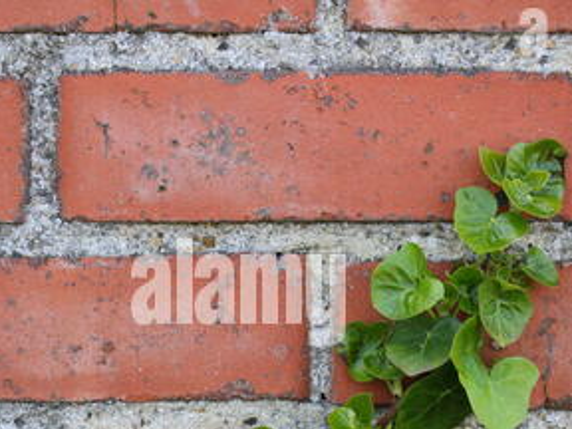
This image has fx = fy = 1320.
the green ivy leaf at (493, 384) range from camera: 54.1 cm
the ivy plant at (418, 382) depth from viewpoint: 55.4 cm
